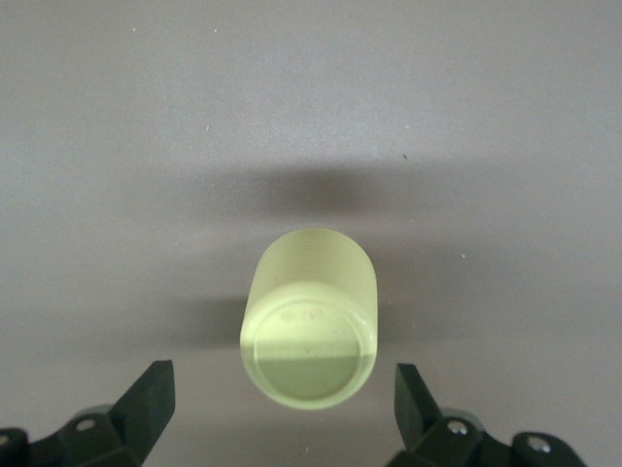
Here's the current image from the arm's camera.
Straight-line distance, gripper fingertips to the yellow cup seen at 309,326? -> 1.3in
